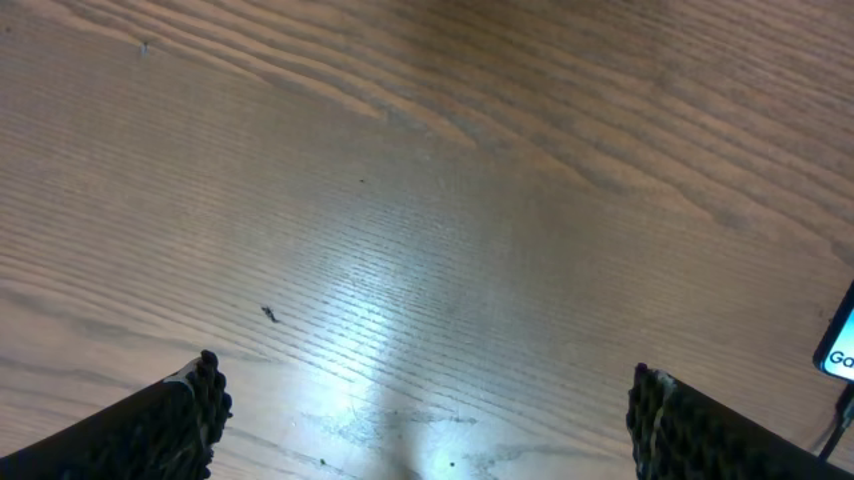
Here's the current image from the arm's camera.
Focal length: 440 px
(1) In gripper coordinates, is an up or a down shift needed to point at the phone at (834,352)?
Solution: down
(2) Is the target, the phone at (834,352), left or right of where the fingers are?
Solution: right
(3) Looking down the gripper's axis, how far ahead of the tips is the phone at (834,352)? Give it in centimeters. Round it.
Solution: approx. 16 centimeters
